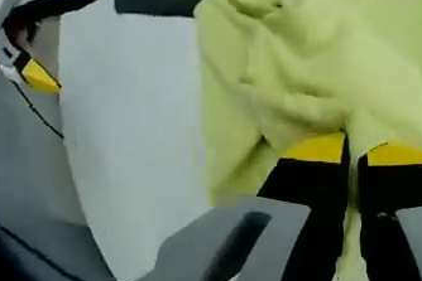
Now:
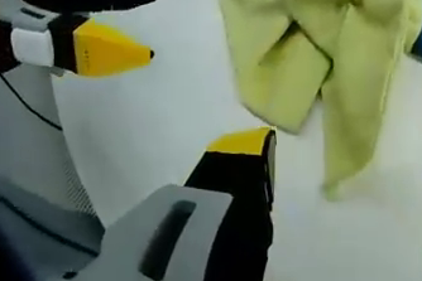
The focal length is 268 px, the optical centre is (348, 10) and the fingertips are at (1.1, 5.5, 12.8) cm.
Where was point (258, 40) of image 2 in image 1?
[231, 145]
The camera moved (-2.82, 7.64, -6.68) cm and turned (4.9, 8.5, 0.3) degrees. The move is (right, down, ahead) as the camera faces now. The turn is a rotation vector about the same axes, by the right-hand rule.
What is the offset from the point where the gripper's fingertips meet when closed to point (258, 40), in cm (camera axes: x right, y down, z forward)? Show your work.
Same point in image 1: (231, 145)
Lens distortion: too large to triangulate
Depth ≈ 19.8 cm
Right of the camera ≈ -7.0 cm
Down from the camera ≈ 2.4 cm
Offset = (right, down, depth) - fingertips = (-7.0, 2.4, 19.8) - (1.1, 5.5, 12.8) = (-8.1, -3.1, 7.0) cm
Between the fingers? no
